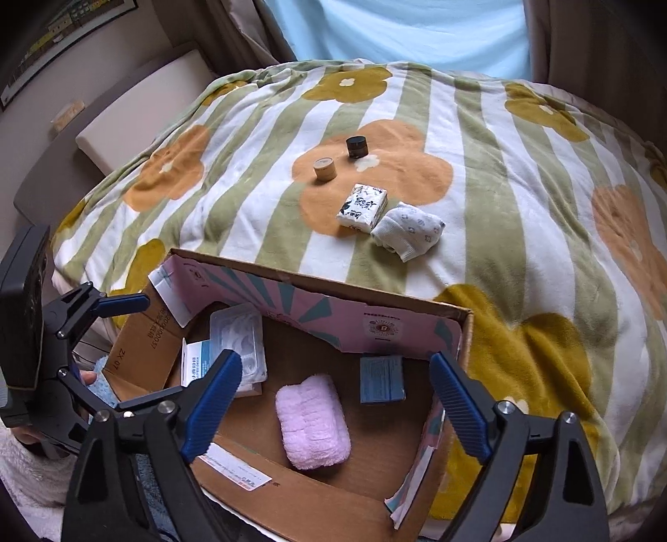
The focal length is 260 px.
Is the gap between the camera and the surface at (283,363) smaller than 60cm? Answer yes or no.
yes
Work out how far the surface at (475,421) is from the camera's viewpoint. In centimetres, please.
6.8
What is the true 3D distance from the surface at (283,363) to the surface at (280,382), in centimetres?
2.1
